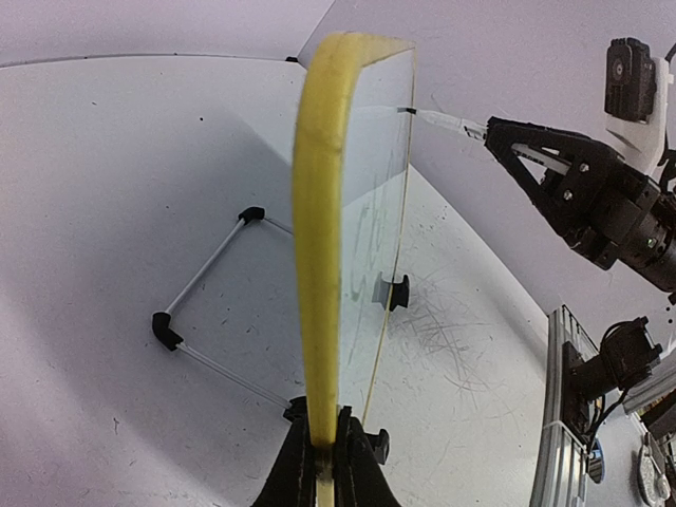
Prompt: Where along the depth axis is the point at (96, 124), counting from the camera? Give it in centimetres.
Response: 27.8

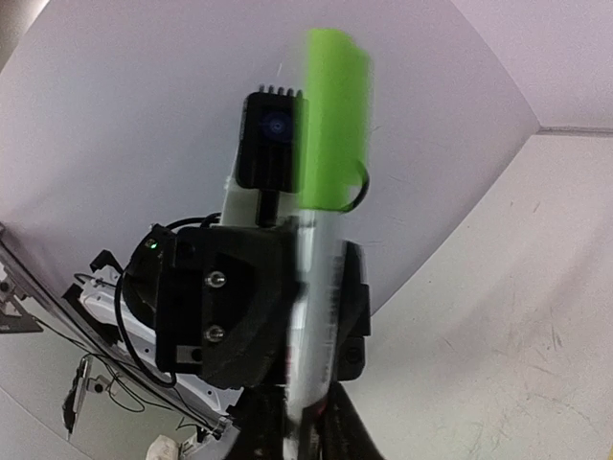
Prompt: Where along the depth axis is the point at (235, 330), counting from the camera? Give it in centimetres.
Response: 10.6

